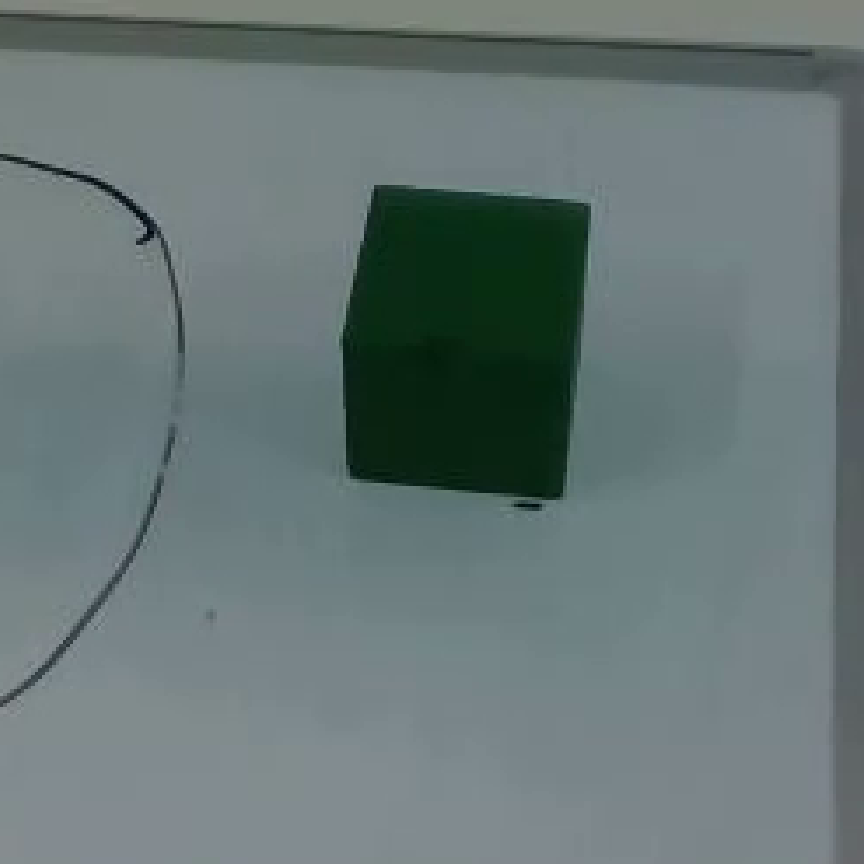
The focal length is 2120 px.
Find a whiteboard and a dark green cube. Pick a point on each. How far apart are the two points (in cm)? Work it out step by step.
Whiteboard: pixel (501, 778), depth: about 43.7 cm
Dark green cube: pixel (463, 323), depth: about 45.4 cm
Difference across the image: about 9.5 cm
Depth difference = 45.4 - 43.7 = 1.7 cm
Total distance = sqrt(difference across the image^2 + depth difference^2) = sqrt(9.5^2 + 1.7^2) = 9.7 cm
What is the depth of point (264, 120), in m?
0.583
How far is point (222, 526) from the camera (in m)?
0.487
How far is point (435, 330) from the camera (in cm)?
45.3
